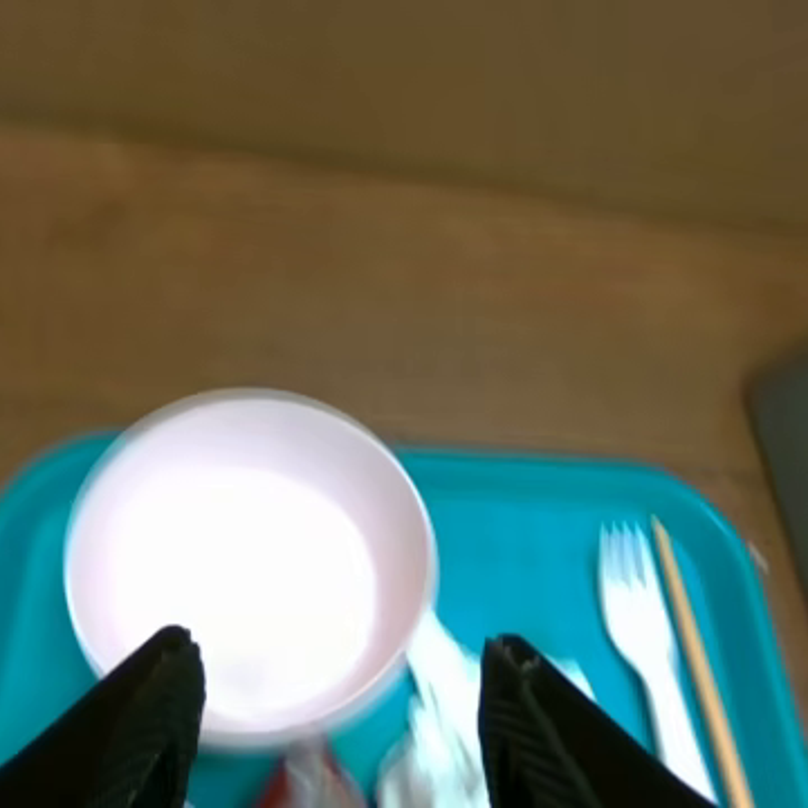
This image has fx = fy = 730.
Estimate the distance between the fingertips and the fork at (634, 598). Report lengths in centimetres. 23.4
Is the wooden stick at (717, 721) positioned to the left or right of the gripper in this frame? right
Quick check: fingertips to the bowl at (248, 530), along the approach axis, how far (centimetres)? 14.7
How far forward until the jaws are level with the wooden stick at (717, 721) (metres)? 0.119
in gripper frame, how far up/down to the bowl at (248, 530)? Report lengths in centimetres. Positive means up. -8.5
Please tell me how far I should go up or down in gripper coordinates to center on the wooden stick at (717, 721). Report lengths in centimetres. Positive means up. -15.1
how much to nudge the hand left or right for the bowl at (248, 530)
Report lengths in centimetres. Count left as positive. 3.4
